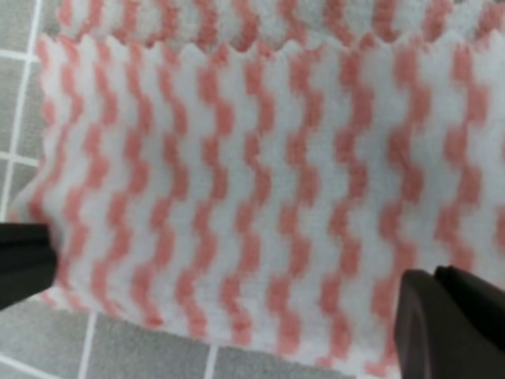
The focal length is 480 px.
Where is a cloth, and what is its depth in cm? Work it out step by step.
Pixel: (246, 199)
Endpoints: (258, 43), (258, 349)
Size in the image = 349 - 43 = 306 px
Real size ~ 9.7 cm
Depth = focal length * real size / size in the image = 480 * 9.7 / 306 = 15.2 cm
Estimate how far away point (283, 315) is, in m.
0.15
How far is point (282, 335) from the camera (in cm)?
15.1
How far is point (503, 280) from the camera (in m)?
0.14
